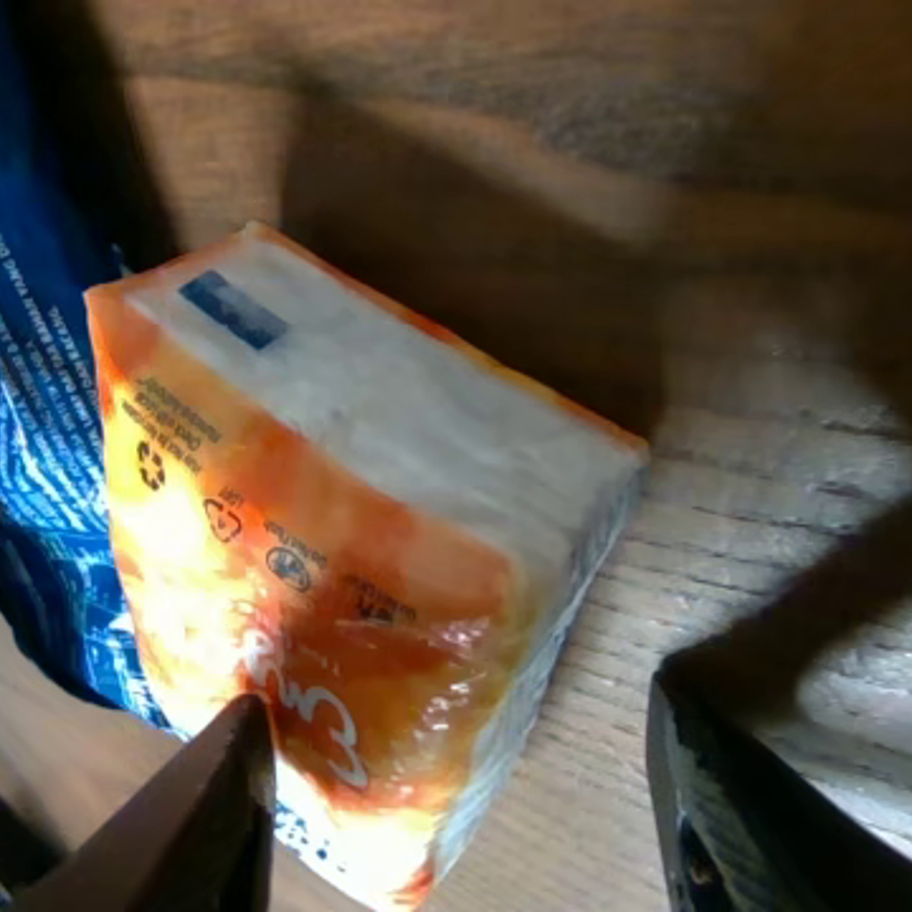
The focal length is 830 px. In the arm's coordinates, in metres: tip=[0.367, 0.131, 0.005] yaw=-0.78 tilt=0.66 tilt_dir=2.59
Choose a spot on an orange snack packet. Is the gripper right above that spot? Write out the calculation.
Orange snack packet: at (373, 495)
Going straight down, the gripper lands at: (439, 754)
Offset right in the image ≈ -0.001 m
Offset up in the image ≈ 0.040 m
Image right, in the arm's axes = (cos(yaw), sin(yaw)) = (cos(-0.78), sin(-0.78)) = (0.711, -0.703)
Image up, in the arm's axes = (-sin(yaw), cos(yaw)) = (0.703, 0.711)
Move = offset right × image right + offset up × image up = -0.001 × (0.711, -0.703) + 0.040 × (0.703, 0.711) = (0.027, 0.029) m
New position = tip + move = (0.367, 0.131) + (0.027, 0.029) = (0.394, 0.160) m
Distance to move = √(0.027² + 0.029²) = 0.040 m
Lined up (within 0.02 m)? 0.040 ≥ 0.02, so no
